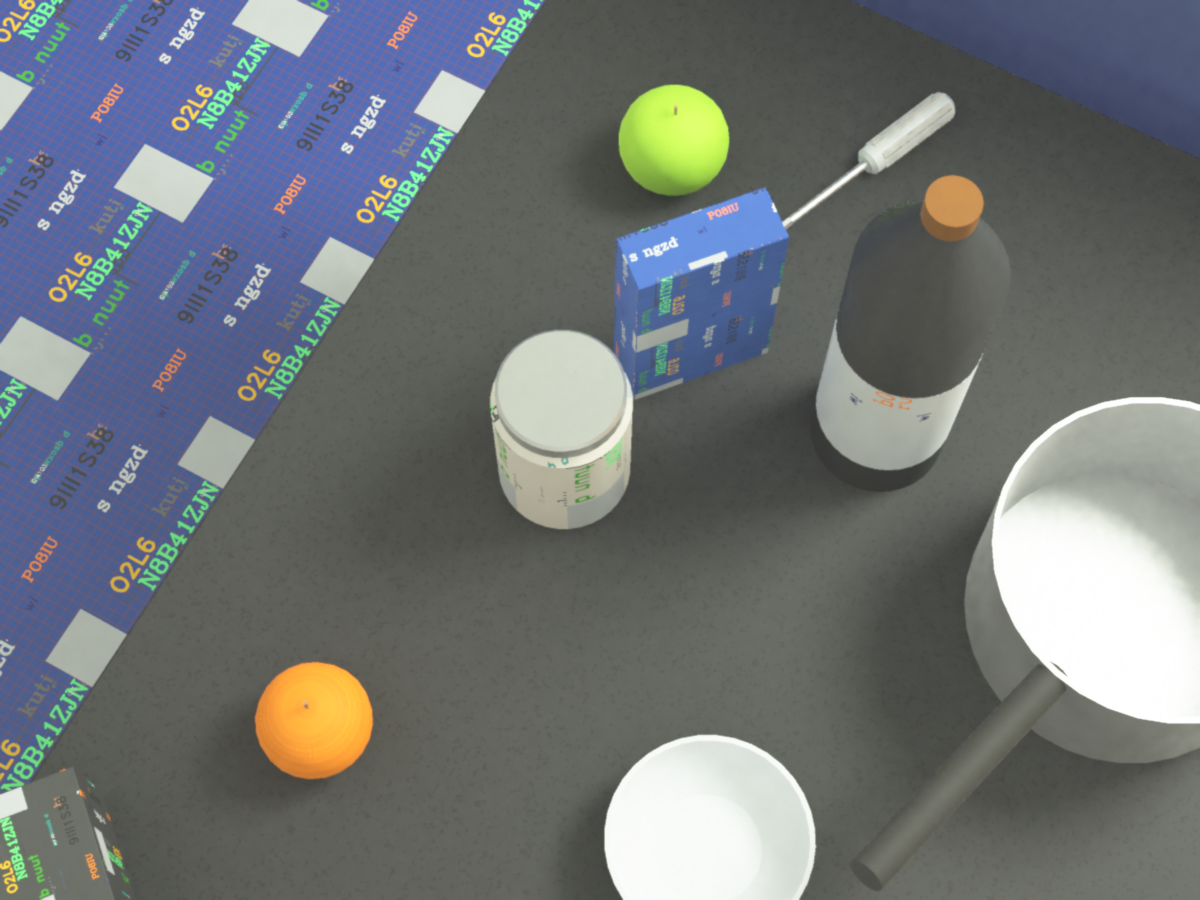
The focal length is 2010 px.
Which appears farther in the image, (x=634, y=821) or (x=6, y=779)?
(x=6, y=779)

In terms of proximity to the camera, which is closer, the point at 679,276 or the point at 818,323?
the point at 679,276

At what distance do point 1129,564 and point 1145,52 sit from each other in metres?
0.373

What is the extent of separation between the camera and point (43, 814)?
1156 millimetres

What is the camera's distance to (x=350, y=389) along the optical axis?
1.337m

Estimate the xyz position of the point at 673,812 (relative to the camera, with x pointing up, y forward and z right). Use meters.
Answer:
(-0.221, 1.229, 0.045)

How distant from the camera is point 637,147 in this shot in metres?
1.342

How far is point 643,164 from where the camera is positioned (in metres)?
1.344

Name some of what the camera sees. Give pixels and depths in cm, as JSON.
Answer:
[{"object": "bowl", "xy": [709, 825], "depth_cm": 122.6}, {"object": "jar", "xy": [562, 428], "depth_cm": 118.1}]

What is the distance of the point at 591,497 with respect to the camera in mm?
1251

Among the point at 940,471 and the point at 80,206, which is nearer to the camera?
the point at 940,471

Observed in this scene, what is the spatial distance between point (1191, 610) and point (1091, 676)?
0.080 m

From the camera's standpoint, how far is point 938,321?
1085 mm

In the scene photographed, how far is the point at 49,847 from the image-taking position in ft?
3.771

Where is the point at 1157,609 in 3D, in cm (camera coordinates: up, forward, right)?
(-10.1, 127.7, 35.4)

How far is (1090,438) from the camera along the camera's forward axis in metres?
1.251

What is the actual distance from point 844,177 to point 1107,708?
0.428 metres

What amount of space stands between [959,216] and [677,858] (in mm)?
434
